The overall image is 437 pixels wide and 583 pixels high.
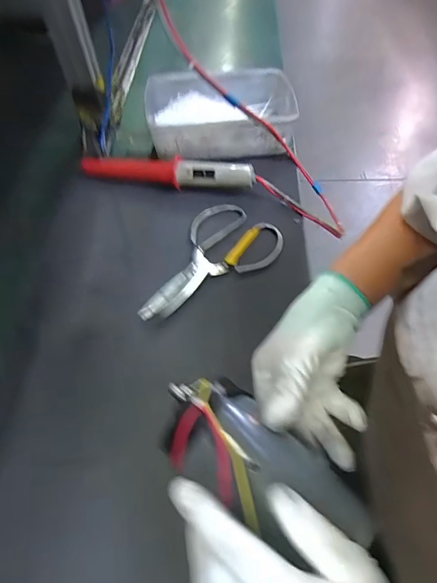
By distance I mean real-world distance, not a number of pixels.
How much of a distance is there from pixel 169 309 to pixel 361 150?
209.0 centimetres

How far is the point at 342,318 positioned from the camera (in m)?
0.332

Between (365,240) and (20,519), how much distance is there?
0.396 meters

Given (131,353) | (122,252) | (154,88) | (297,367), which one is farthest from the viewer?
(154,88)

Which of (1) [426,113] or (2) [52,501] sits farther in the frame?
(1) [426,113]

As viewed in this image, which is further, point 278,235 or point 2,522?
point 278,235

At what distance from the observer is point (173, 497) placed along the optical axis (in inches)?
9.60

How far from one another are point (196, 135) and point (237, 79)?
164 mm

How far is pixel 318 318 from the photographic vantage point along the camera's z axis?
1.070 feet

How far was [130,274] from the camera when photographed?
480 mm

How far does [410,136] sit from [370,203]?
73.0 cm

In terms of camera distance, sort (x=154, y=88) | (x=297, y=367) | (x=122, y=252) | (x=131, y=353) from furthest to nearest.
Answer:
(x=154, y=88) > (x=122, y=252) > (x=131, y=353) > (x=297, y=367)

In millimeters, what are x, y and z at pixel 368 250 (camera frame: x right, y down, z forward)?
(148, -42, 371)

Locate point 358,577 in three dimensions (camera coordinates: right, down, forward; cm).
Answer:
(8.0, 16.1, 22.0)

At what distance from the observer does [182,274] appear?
0.459 metres

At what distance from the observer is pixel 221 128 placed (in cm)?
54.1

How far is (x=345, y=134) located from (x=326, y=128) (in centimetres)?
11.2

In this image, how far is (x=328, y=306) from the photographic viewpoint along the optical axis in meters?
0.330

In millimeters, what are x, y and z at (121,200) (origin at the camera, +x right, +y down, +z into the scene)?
(-137, -134, 557)

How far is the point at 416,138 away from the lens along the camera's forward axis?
2008mm

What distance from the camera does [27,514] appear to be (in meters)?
0.330

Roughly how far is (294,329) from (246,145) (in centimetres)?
35.2

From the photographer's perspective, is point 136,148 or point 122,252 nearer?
point 122,252
